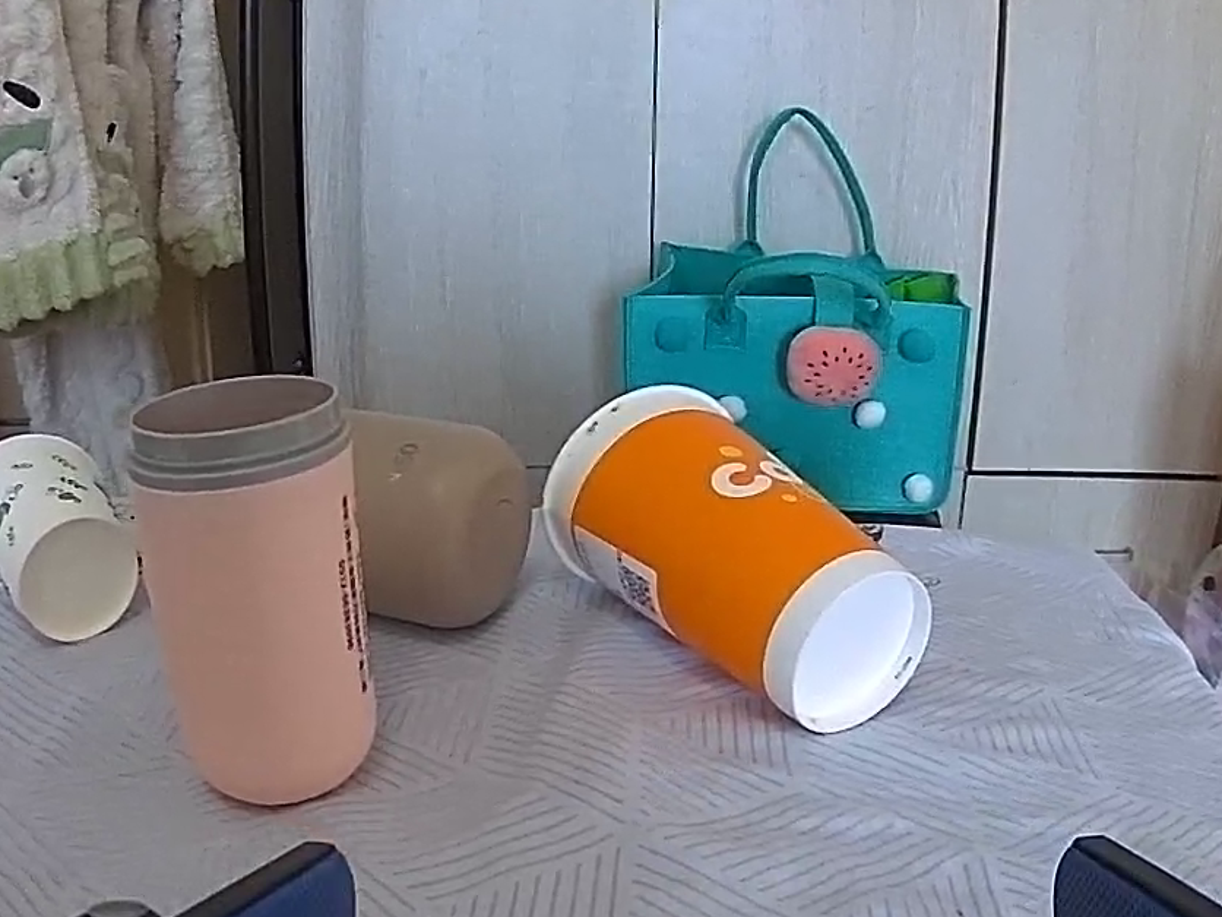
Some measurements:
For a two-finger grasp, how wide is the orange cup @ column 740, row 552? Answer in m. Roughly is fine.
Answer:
0.07 m
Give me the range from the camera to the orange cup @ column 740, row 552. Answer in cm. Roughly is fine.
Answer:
35 cm
